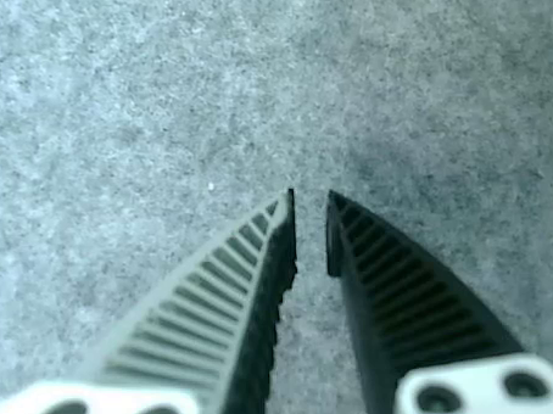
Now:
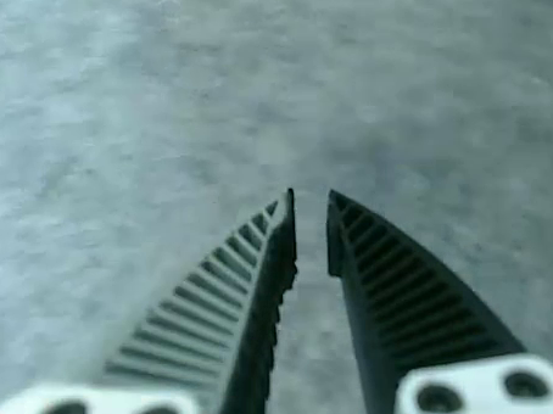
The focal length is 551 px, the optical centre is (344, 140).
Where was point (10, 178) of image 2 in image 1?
[187, 130]
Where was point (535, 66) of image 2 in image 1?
out of view
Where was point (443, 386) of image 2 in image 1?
on the gripper
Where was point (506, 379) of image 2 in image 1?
on the gripper
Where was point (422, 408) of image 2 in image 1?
on the gripper
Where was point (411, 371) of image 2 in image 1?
on the gripper
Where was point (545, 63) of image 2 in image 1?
out of view
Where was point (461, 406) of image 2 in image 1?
on the gripper
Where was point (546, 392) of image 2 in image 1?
on the gripper
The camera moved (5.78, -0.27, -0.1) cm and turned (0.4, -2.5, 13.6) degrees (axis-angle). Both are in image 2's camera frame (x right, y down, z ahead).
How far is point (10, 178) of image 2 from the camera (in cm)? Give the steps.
In image 1: (187, 130)
Lens distortion: small
Without the rotation = (187, 130) rotated by (-0.4, 2.5, -13.6) degrees = (215, 168)
Parallax in x = 215 − 10 = 205 px
Pixels from centre = 215 − 344 = -129 px
Depth = (focal length × move right − pixels from centre × move ahead) ÷ parallax = (551 × 5.78 − (-129) × (-0.1)) ÷ 205 = (3184.78 − 12.9) ÷ 205 = 3171.88 ÷ 205 = 15.5 cm
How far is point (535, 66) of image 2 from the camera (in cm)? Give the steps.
In image 1: out of view, so can't triangulate
Estimated depth ≈ 16.2 cm
